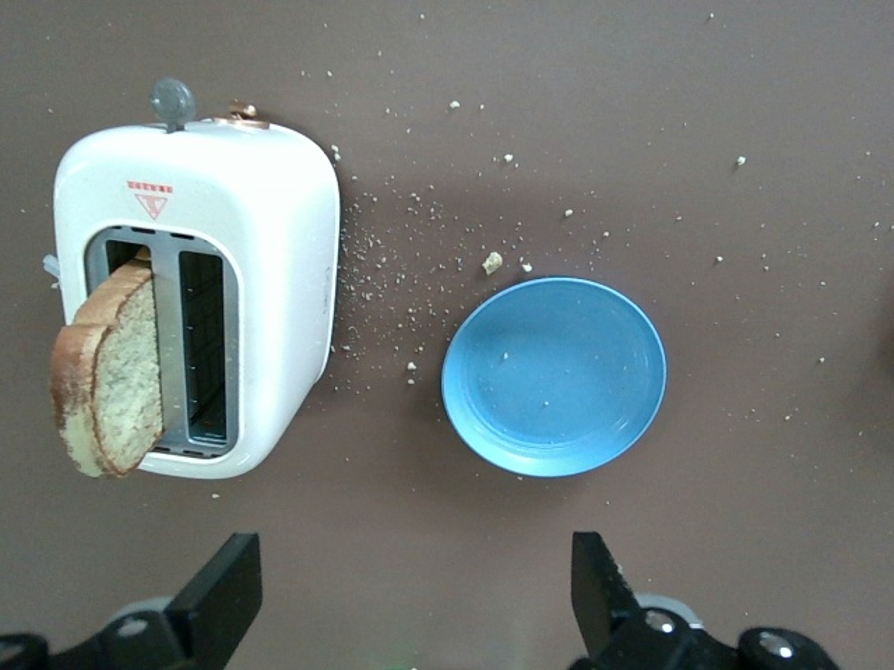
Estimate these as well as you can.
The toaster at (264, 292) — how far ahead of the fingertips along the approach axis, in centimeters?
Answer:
15.6
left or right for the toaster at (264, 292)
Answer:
left
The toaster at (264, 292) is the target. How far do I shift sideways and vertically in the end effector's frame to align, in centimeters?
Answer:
left: 9.8 and up: 7.7
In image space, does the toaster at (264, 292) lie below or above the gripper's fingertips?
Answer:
above
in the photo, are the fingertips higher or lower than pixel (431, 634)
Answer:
higher
